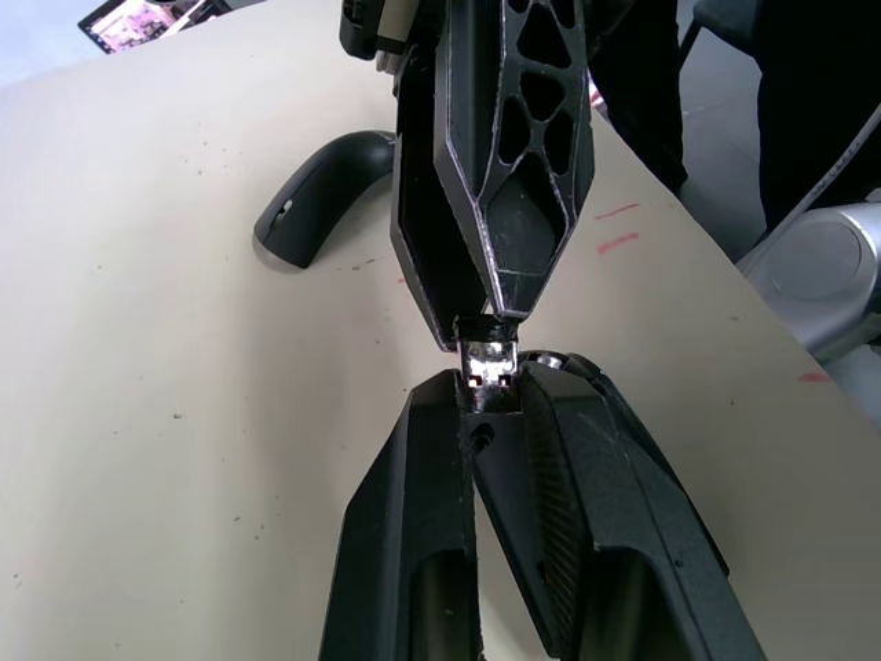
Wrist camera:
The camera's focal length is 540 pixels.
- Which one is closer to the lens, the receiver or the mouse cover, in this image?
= receiver
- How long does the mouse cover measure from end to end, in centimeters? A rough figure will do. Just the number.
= 10
